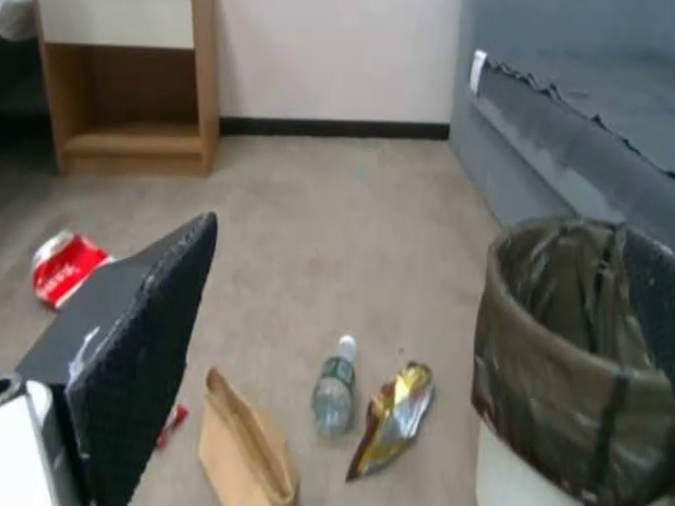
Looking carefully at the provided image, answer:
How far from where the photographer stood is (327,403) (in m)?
0.665

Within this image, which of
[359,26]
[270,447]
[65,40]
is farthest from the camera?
[359,26]

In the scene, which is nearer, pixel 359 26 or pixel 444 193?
pixel 444 193

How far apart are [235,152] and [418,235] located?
661 mm

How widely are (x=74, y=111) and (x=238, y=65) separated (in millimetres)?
496

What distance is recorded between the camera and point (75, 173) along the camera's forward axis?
1.298 metres

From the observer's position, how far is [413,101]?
1.673 m

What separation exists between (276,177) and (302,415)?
753 millimetres

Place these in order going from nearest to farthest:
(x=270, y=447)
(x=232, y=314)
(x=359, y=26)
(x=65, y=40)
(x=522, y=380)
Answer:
1. (x=522, y=380)
2. (x=270, y=447)
3. (x=232, y=314)
4. (x=65, y=40)
5. (x=359, y=26)

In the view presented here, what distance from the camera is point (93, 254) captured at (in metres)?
0.961

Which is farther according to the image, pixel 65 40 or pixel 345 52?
pixel 345 52

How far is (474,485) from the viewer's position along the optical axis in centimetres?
62.4

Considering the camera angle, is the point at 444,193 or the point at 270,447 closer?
the point at 270,447

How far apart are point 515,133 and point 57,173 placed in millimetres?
1191

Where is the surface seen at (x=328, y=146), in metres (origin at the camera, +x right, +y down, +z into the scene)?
(-0.030, -0.269, 1.602)

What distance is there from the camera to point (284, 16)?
4.975 feet

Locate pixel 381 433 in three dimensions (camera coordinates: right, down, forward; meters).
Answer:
(0.059, 0.179, 0.633)

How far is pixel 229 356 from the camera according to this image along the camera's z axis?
2.626 ft

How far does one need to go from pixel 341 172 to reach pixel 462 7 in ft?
1.890

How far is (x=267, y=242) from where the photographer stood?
3.590 feet

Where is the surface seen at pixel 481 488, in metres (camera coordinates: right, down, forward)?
(0.177, 0.216, 0.583)

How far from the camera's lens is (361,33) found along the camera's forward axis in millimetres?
1556

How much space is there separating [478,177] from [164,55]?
3.243 feet
